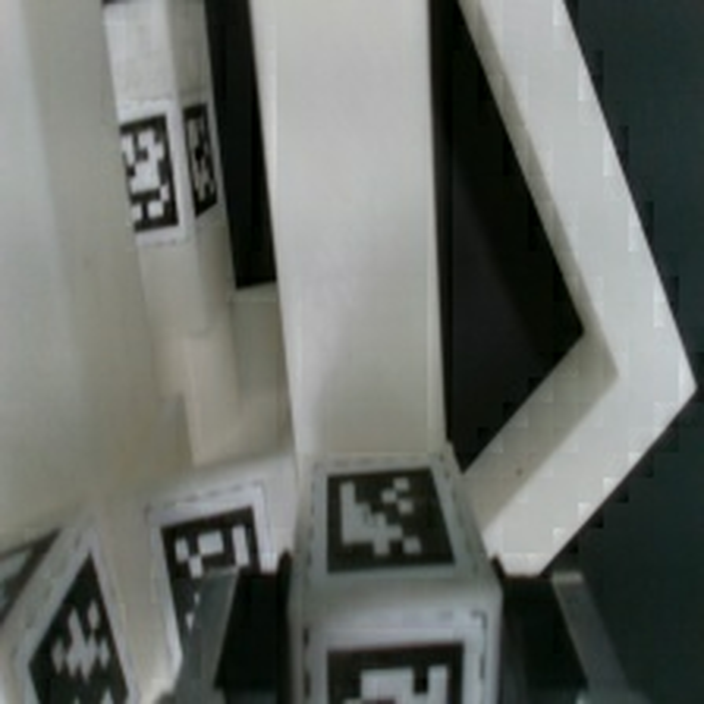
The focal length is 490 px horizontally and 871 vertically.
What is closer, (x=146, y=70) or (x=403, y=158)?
(x=403, y=158)

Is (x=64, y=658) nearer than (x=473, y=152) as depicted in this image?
Yes

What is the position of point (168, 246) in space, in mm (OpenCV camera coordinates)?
(-66, -19, 173)

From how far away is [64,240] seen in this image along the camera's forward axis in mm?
103

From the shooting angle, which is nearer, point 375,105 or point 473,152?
point 375,105

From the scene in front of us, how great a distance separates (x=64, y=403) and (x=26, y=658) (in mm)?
30

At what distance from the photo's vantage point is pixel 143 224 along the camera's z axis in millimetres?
173

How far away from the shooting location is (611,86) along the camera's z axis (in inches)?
7.12

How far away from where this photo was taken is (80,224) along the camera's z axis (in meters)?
0.107

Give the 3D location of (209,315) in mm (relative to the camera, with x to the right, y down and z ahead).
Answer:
(-53, -6, 179)

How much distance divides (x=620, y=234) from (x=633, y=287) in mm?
11

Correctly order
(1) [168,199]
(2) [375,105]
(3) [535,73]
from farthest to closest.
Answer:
(1) [168,199] → (3) [535,73] → (2) [375,105]

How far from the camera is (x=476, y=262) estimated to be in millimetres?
191

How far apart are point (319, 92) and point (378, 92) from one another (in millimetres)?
11

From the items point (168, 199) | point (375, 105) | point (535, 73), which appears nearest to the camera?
point (375, 105)

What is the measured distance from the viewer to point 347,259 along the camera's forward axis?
0.094 metres

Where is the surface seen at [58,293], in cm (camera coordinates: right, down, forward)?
(-6.1, -0.6, 10.1)

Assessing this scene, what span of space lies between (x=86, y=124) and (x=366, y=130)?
67 millimetres

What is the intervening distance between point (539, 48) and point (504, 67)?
10 millimetres

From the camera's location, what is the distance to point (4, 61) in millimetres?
95

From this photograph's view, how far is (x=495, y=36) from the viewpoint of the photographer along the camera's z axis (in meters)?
0.150

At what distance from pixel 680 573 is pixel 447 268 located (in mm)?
126

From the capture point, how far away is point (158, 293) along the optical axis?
0.574ft
